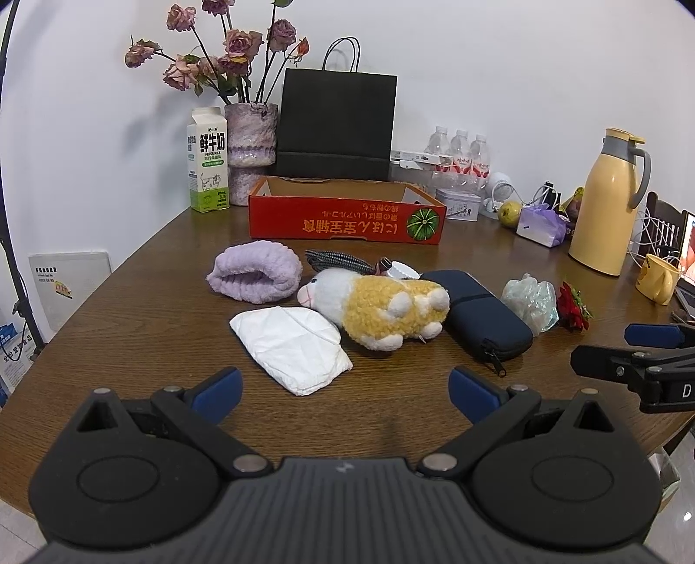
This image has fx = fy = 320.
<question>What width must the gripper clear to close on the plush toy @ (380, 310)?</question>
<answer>2.3 inches</answer>
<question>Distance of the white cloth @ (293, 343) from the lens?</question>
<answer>10.1 inches</answer>
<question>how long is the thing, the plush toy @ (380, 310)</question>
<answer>5.2 inches</answer>
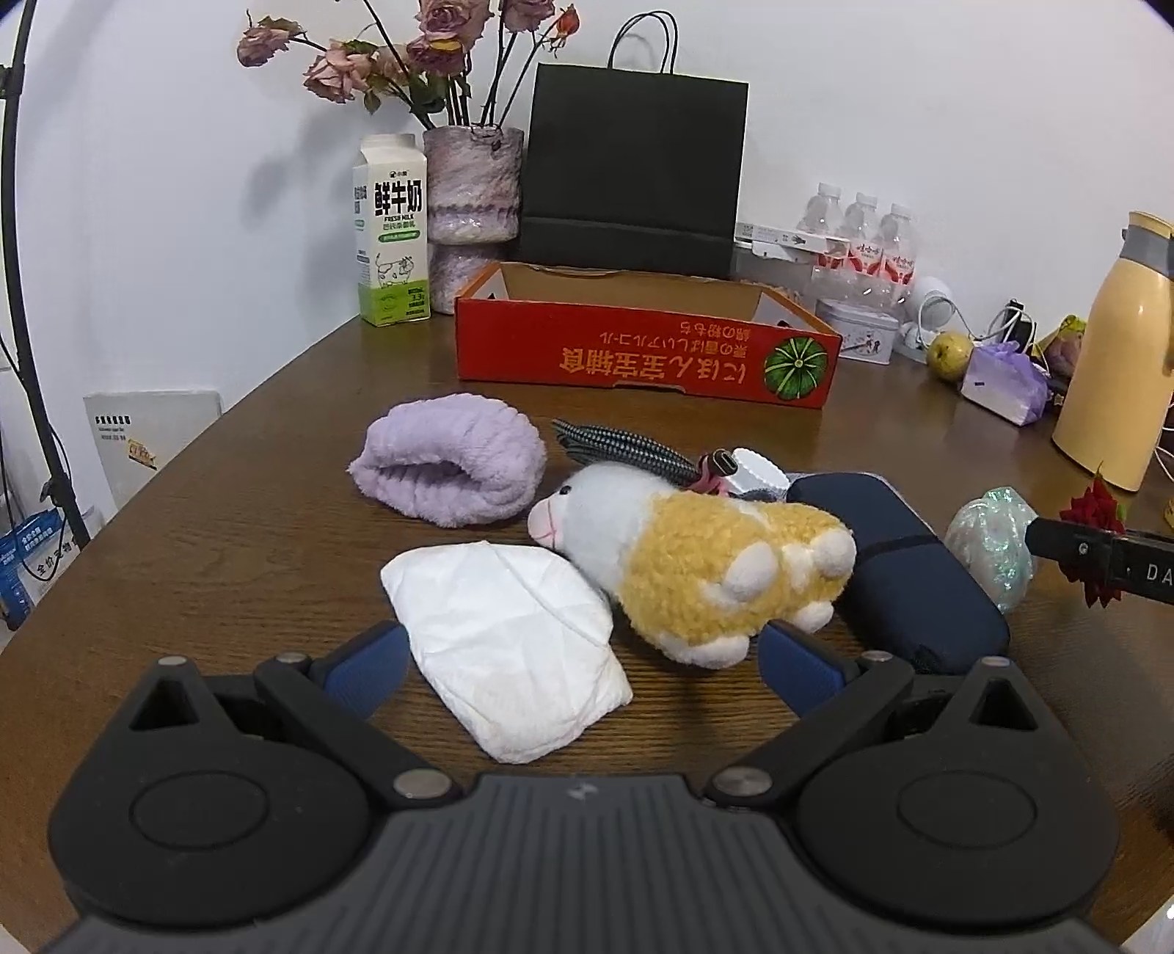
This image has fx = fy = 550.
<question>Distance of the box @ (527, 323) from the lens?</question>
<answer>16.2 inches</answer>
